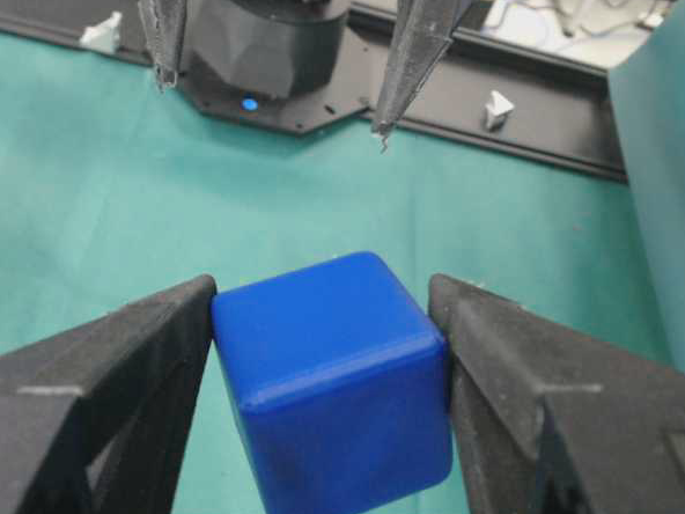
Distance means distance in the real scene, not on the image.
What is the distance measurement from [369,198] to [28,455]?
0.522 m

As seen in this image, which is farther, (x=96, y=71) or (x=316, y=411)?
(x=96, y=71)

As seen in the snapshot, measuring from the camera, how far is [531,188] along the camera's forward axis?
25.76 inches

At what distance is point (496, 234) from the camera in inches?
24.02

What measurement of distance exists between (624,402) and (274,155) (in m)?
0.520

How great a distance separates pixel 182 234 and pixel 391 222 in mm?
163

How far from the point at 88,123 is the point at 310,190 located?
17.2 cm

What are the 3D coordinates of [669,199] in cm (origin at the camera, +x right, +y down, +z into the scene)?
(26.8, -4.7, 62.2)

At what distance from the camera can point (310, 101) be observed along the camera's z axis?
60.7 centimetres

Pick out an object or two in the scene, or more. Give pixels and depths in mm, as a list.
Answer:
- rail (518, 100): 703 mm

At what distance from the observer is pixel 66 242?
488mm

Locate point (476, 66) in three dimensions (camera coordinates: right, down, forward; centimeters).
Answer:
(12.6, -18.0, 71.5)

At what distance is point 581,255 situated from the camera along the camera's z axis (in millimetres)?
624

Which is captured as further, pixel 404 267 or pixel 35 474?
pixel 404 267

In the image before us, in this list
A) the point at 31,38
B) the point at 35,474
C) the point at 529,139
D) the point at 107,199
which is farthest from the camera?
the point at 529,139

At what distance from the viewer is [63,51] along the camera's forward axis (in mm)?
588

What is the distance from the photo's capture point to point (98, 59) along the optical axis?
0.595m

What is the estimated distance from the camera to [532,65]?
0.723 metres
